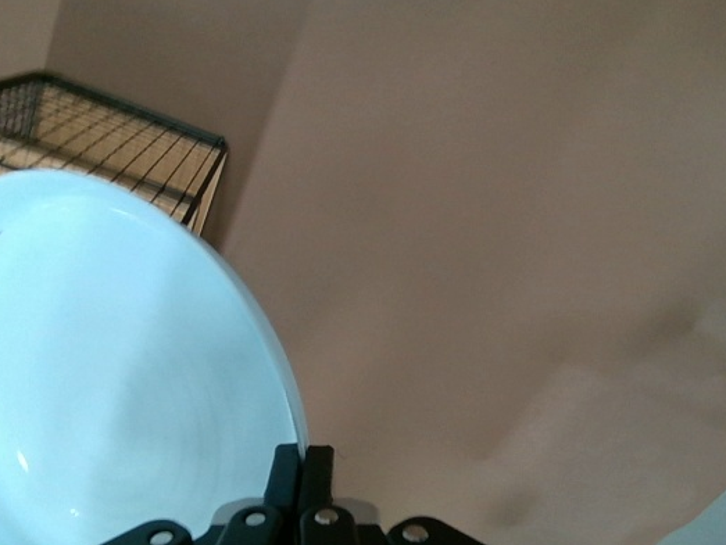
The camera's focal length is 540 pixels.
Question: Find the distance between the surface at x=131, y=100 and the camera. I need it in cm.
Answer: roughly 43.8 cm

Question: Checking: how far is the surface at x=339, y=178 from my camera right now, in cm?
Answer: roughly 48.9 cm

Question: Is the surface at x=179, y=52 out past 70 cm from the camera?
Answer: no

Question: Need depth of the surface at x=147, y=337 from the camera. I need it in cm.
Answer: roughly 17.2 cm

